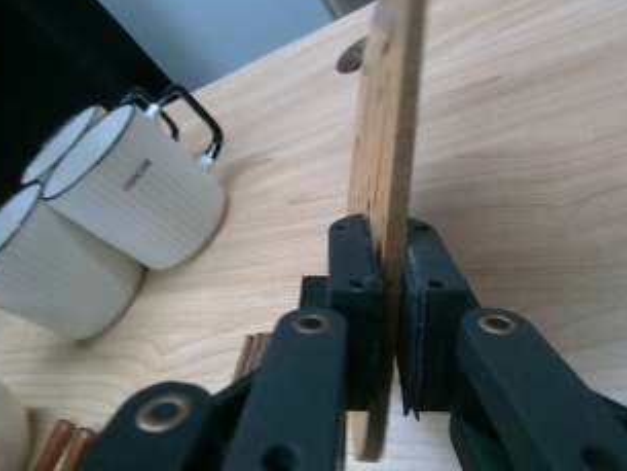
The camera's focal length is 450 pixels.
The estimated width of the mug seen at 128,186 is 79 mm.
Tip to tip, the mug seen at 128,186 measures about 121 mm.
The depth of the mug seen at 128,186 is 279 mm.
